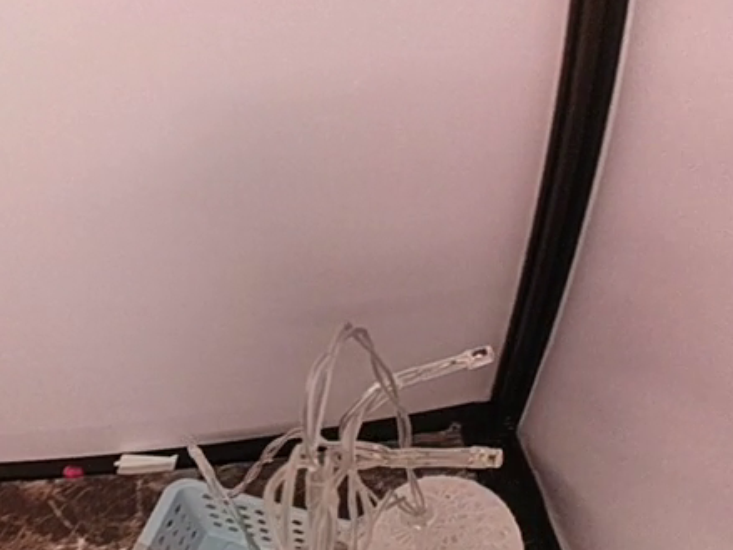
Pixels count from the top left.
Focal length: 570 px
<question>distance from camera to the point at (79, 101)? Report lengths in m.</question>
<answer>Around 0.321 m.</answer>
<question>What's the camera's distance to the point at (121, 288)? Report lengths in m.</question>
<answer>Around 0.417 m.</answer>
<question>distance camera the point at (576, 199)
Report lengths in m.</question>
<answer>Around 0.419 m.</answer>
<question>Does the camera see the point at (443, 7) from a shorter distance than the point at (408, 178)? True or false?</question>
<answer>True.</answer>
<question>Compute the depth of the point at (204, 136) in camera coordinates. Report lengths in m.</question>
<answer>Around 0.357 m.</answer>
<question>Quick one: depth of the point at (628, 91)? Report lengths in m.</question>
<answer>Around 0.347 m.</answer>
